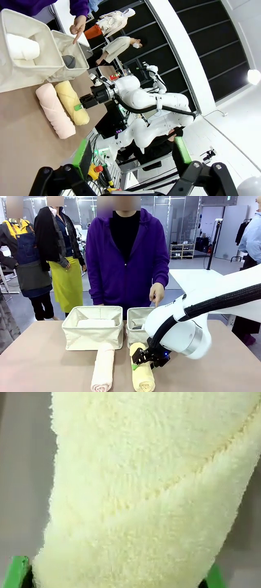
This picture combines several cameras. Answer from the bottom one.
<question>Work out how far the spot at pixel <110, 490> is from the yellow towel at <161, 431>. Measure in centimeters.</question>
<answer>Roughly 2.2 cm.</answer>
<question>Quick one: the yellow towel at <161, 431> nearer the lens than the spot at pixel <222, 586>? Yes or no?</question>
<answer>Yes</answer>
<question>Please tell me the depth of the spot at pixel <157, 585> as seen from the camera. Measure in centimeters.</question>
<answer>I'd say 10.7 cm.</answer>
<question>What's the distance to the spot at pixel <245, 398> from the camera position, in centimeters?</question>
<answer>9.0 cm or so.</answer>
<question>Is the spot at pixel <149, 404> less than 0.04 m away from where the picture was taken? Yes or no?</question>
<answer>No</answer>
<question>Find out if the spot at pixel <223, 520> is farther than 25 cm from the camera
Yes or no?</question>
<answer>No</answer>
